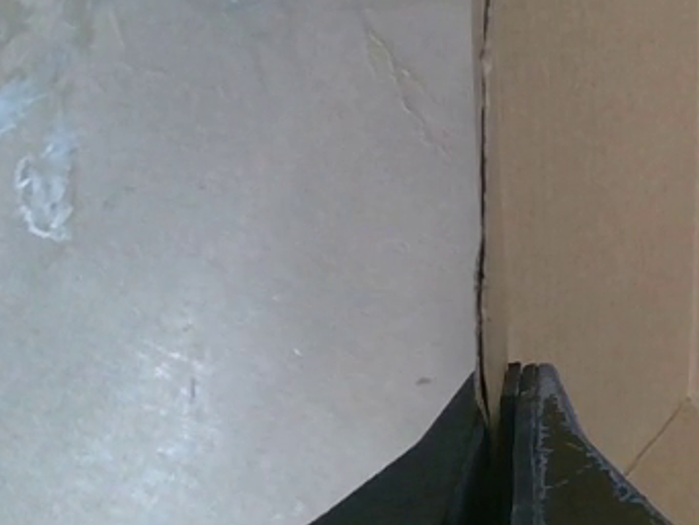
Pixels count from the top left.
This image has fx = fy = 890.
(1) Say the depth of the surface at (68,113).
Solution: 246 millimetres
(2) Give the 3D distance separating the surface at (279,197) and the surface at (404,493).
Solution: 165 millimetres
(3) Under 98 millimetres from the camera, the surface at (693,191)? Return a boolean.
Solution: false
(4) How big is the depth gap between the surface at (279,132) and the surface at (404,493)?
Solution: 155 millimetres
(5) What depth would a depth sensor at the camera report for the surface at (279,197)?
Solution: 253 millimetres
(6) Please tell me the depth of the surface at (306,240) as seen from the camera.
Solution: 256 millimetres
